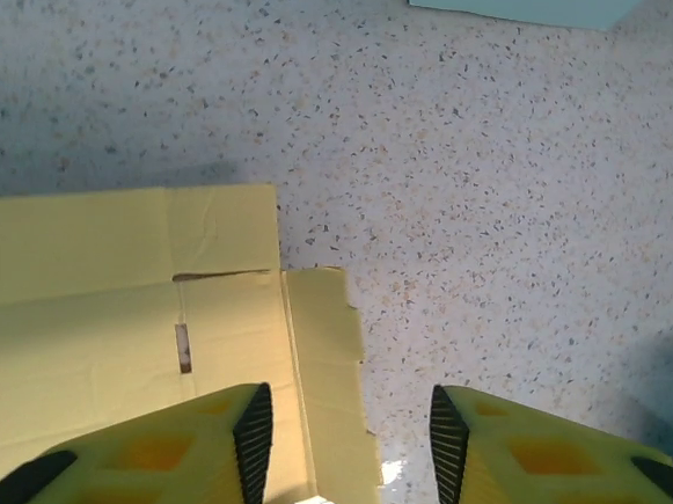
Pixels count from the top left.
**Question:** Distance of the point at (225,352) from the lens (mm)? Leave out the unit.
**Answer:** 193

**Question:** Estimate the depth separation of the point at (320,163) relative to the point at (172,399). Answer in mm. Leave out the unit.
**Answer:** 31

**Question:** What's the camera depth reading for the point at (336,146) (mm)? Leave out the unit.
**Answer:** 220

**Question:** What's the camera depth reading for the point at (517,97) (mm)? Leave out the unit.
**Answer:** 259

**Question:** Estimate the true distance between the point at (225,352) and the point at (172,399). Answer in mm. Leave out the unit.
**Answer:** 27

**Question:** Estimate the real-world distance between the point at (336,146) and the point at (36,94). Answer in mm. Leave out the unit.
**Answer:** 128

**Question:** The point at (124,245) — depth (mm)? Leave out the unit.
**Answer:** 180

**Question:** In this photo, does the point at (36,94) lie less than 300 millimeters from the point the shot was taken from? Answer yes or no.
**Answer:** Yes.

